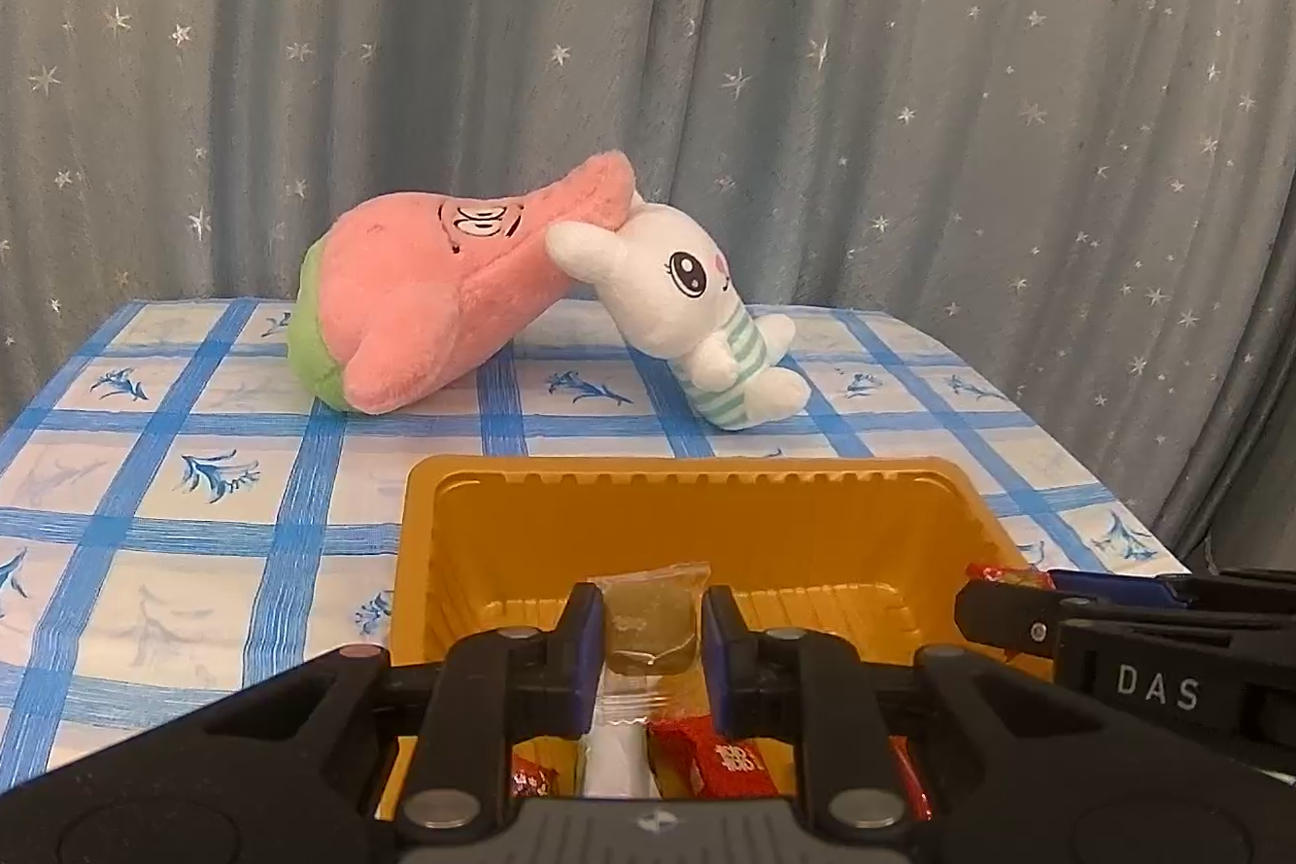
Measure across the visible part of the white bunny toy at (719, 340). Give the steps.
Physical span ≈ 16.0 cm
Edges: (614, 232), (791, 415)
Span in pixels = √((791 − 614)² + (415 − 232)²) = 255 px
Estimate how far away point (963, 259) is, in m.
0.800
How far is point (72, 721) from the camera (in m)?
0.214
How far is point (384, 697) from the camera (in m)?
0.087
